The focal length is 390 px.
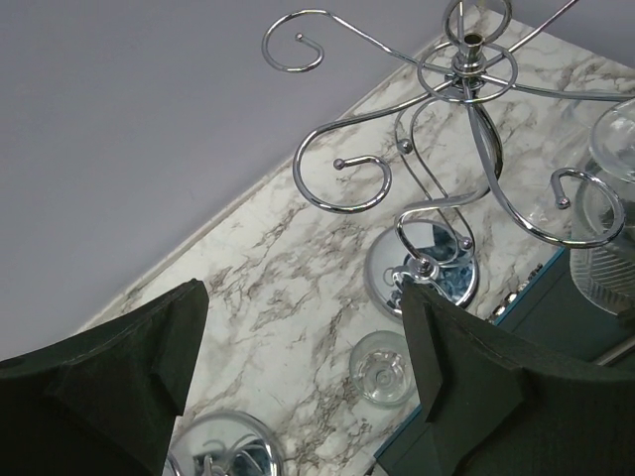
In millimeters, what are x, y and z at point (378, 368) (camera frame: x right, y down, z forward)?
(69, 150, 466)

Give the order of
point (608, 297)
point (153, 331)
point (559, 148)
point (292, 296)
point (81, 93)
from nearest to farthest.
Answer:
point (153, 331) < point (608, 297) < point (81, 93) < point (292, 296) < point (559, 148)

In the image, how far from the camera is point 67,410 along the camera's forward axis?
6.9cm

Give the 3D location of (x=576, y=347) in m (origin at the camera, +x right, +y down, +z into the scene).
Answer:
(0.271, 0.111, 0.406)

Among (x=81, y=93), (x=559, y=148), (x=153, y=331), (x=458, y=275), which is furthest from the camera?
(x=559, y=148)

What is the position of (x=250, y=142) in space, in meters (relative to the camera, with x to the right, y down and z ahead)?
(-0.103, -0.148, 0.570)

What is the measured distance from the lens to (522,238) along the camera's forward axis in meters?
0.51

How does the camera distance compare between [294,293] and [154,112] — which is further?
[294,293]

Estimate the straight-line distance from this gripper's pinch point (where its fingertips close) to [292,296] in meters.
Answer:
0.38

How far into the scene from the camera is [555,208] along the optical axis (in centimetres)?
52.6

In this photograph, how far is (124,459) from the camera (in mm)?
88

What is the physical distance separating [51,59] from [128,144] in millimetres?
113

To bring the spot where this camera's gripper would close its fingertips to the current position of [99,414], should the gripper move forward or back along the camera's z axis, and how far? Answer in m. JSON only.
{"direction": "back", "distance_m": 0.071}

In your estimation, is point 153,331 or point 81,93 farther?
point 81,93

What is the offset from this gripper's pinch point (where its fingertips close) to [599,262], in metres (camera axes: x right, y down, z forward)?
(0.157, -0.008, 0.058)

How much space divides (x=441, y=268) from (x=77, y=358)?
0.46 metres

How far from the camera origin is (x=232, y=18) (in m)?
0.43

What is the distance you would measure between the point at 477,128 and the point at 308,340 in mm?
337

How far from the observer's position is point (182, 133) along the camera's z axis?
1.567ft

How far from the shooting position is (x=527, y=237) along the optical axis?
513 mm

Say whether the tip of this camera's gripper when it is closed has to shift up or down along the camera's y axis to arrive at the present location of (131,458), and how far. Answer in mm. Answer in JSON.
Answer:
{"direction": "down", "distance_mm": 32}

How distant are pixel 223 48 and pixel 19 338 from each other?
0.45 metres

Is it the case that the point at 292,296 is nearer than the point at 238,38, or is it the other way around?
the point at 238,38

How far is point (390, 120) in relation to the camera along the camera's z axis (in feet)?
2.09

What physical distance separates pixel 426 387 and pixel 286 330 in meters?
0.40

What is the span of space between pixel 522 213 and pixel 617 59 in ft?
1.20

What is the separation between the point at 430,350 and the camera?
0.12 m
